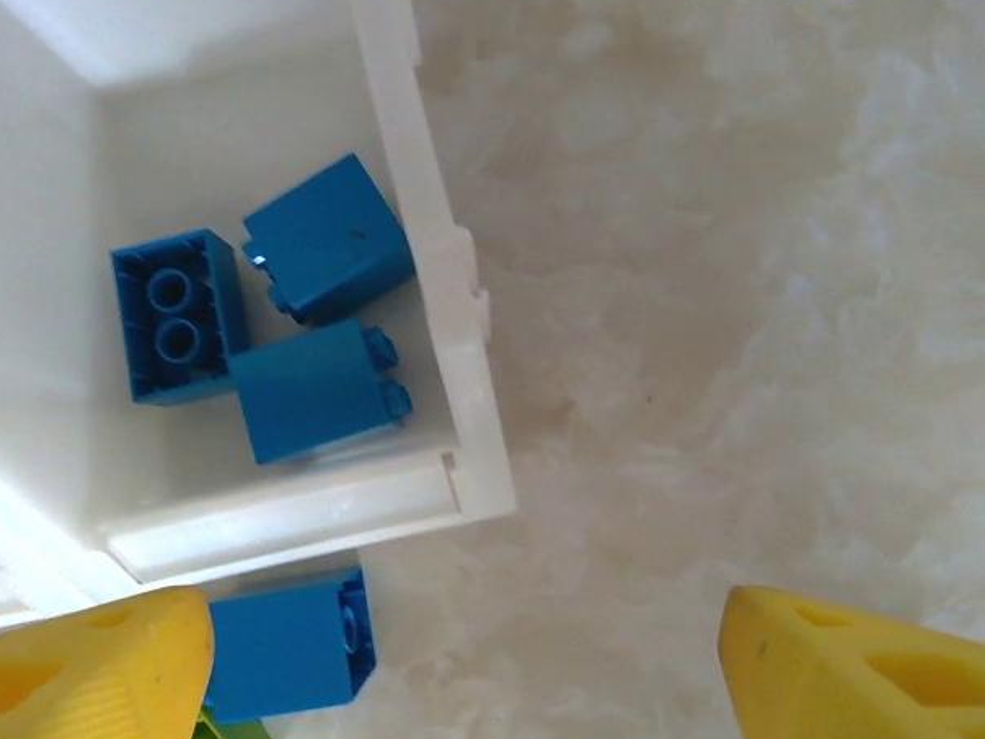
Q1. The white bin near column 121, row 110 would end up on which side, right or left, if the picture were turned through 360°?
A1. left

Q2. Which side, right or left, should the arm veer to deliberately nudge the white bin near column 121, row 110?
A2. left

